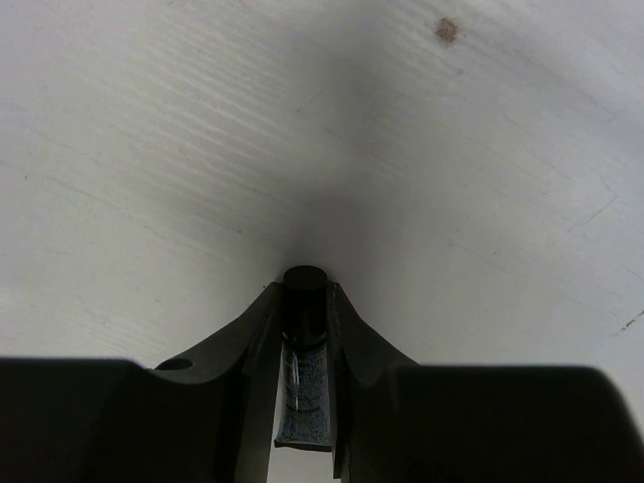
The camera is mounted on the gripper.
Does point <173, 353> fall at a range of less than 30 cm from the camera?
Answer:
Yep
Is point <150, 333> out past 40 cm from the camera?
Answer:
Nope
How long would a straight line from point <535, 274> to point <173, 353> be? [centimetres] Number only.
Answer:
14.7
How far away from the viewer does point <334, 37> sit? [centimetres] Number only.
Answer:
10.2
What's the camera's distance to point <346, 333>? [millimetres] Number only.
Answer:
95
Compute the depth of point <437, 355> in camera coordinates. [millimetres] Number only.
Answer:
160
